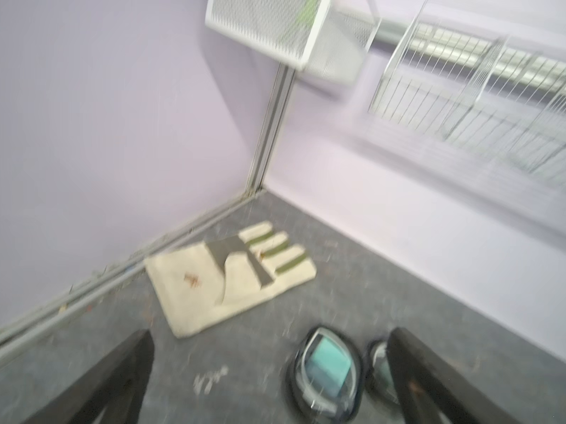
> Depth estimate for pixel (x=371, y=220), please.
23.9 inches.
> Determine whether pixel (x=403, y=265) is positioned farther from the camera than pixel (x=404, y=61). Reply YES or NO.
YES.
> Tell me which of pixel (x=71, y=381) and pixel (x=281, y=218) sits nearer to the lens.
Pixel (x=71, y=381).
